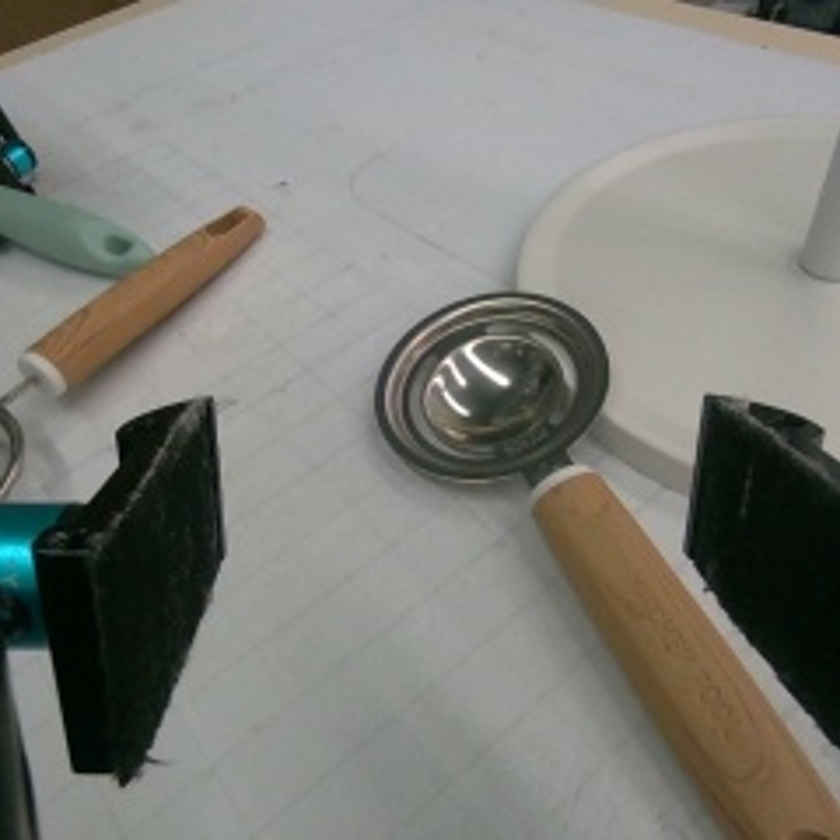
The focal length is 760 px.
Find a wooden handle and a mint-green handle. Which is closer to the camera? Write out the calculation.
Wooden handle: at (761, 785), depth: about 14.8 cm
Mint-green handle: at (61, 232), depth: about 32.7 cm
Compare the depths: 14.8 < 32.7
Answer: wooden handle
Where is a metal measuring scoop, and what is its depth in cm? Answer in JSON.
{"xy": [495, 379], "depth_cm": 24.0}
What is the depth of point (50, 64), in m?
0.527
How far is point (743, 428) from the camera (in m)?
0.093
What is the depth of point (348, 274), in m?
0.307
